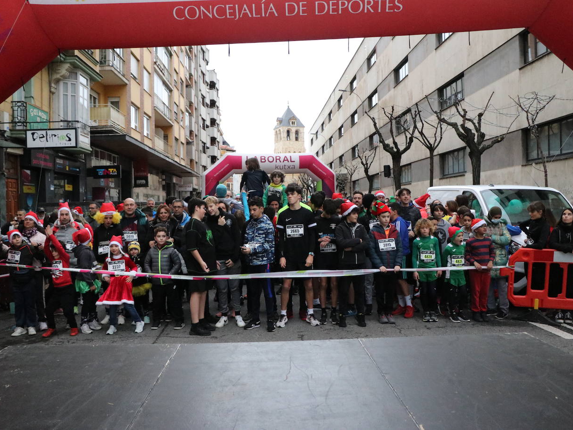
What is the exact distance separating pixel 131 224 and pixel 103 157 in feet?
54.8

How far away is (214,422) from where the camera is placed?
327 cm

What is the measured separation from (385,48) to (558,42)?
28.3 meters

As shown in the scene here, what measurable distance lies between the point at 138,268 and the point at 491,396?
16.0ft

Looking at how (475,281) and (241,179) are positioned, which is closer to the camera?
(475,281)

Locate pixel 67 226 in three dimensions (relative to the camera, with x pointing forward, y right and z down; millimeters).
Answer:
(6432, -3369, 178)

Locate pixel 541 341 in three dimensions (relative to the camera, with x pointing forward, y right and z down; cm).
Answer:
(494, 309, 153)

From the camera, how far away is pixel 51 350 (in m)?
5.00

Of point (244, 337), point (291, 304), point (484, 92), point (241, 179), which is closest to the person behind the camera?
point (244, 337)

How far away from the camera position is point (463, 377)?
3.97 metres

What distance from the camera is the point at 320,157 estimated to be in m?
65.4

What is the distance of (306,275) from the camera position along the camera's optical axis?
5.80 meters

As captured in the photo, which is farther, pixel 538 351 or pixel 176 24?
pixel 176 24

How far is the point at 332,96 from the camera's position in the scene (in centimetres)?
5509

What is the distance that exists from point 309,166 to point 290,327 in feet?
23.8

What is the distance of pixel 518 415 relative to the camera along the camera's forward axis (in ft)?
10.7

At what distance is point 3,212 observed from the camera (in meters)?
13.3

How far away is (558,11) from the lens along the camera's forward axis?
17.6 ft

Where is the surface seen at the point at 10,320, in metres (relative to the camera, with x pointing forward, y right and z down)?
(6.53, -4.31, 1.64)

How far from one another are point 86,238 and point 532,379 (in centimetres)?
583

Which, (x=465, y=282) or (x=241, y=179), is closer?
(x=465, y=282)

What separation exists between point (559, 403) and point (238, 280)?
14.2 feet

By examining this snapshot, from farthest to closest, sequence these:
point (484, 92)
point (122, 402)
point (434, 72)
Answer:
1. point (434, 72)
2. point (484, 92)
3. point (122, 402)
